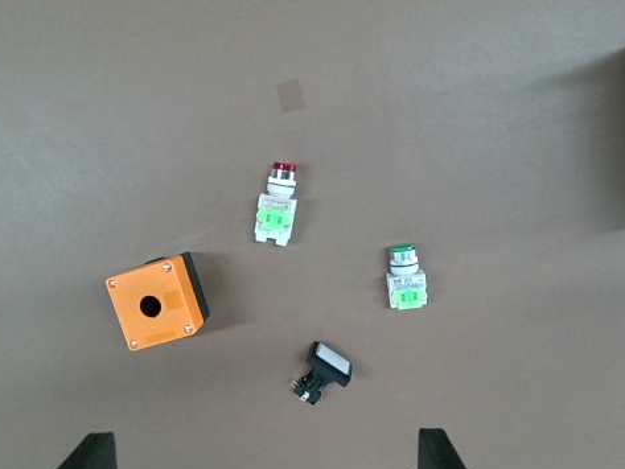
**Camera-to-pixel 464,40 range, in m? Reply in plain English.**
It's about 0.515 metres away.

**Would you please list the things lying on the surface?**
An orange and black box, a red-capped button, a green-capped button and a small black device.

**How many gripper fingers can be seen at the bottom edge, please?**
Two.

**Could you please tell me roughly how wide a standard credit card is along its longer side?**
About 8.6 centimetres.

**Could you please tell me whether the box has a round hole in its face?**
Yes, it does.

